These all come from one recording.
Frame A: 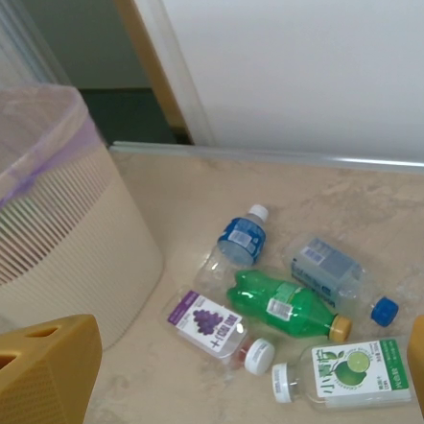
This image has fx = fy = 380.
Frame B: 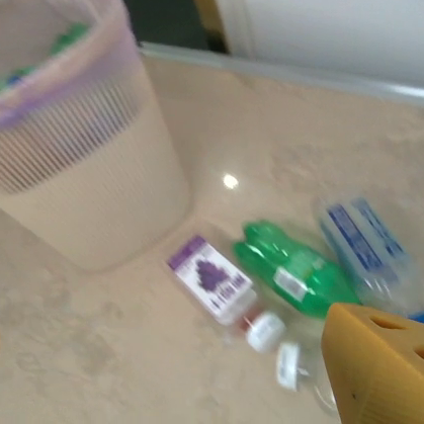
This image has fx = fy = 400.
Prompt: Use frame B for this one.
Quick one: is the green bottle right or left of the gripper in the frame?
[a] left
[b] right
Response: b

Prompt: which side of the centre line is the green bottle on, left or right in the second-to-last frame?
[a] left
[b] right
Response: b

